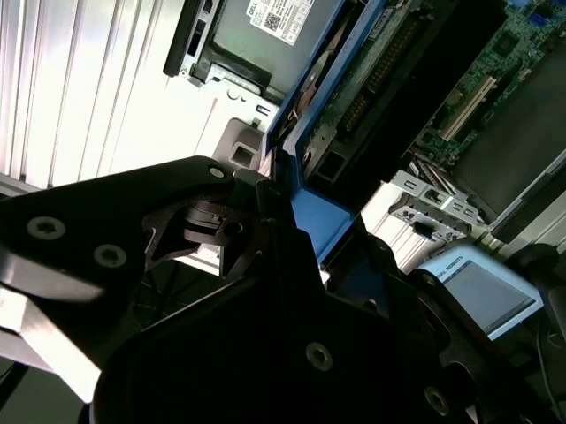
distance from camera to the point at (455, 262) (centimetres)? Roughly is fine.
about 54 cm
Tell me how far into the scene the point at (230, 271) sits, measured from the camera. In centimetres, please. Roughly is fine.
about 11 cm
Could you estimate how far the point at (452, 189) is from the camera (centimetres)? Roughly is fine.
about 40 cm
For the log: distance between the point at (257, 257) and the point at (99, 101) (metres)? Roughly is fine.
about 0.46 m
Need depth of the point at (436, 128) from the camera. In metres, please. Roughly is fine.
about 0.44 m
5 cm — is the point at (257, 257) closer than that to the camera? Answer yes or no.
no
